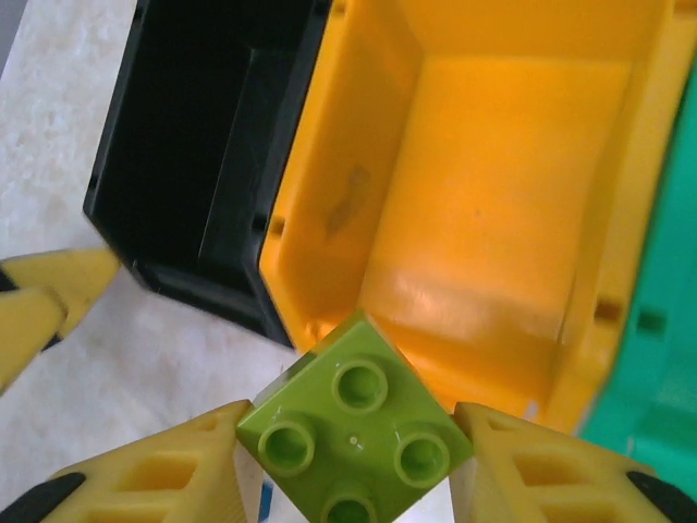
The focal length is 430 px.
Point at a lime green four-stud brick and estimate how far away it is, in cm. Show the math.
Location: (354, 430)
Endpoints: (285, 493), (419, 379)
Size in the image = √((419 - 285)² + (493 - 379)²) = 176 px
True size ≈ 3.2 cm
Distance from the camera = focal length × true size / size in the image = 430 × 3.2 / 176 = 7.8 cm
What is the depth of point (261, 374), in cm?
25.7
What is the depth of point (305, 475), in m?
0.077
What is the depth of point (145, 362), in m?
0.300
